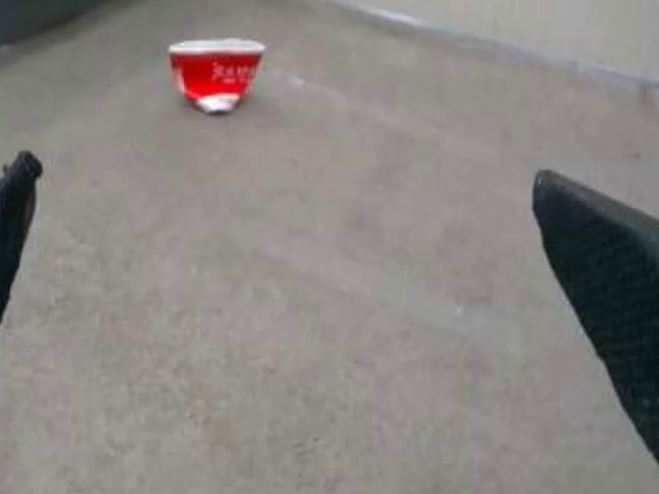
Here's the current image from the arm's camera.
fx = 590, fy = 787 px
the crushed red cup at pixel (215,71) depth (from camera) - 95.4 cm
